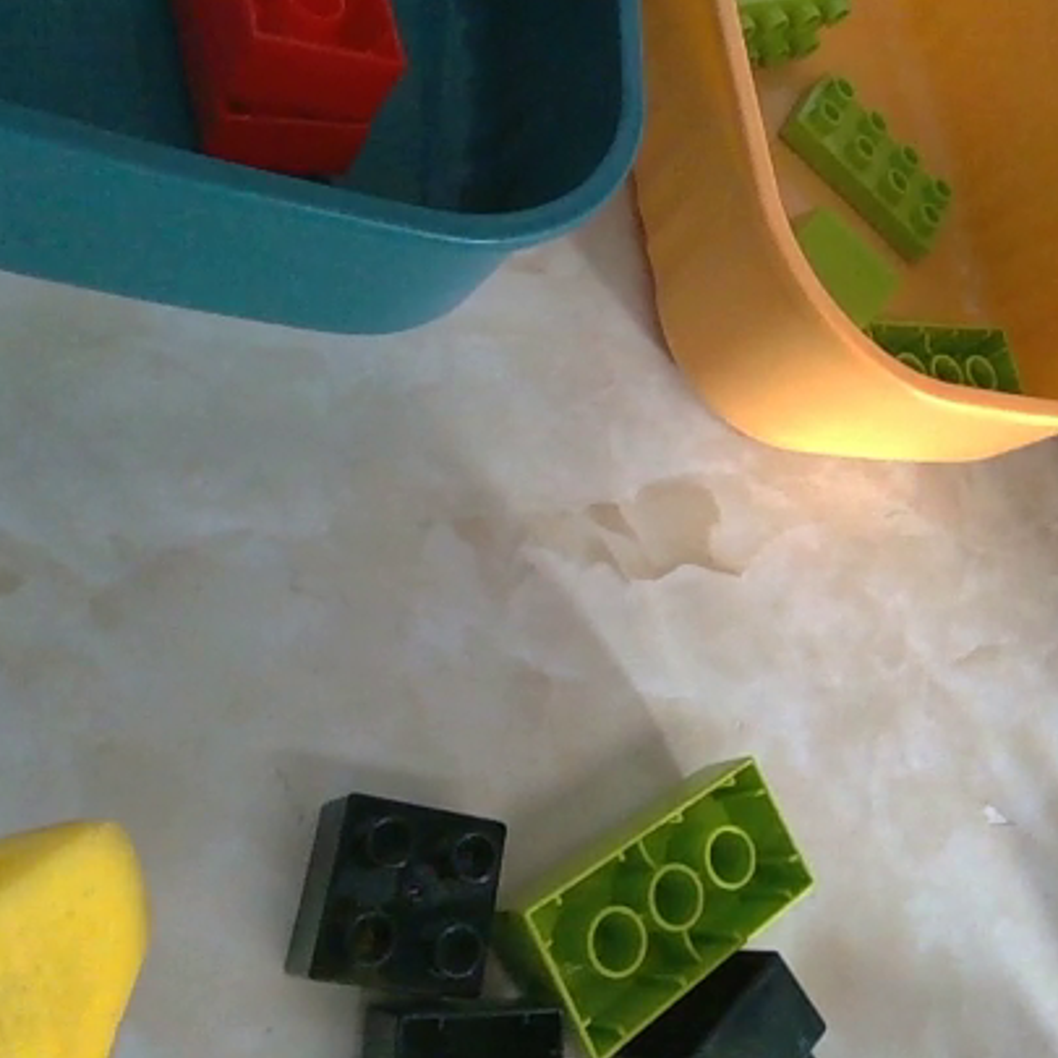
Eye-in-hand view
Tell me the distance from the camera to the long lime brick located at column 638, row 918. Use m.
0.203 meters
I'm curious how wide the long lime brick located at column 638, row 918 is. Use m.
0.033 meters
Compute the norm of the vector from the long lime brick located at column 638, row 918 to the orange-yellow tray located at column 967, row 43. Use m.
0.323 meters
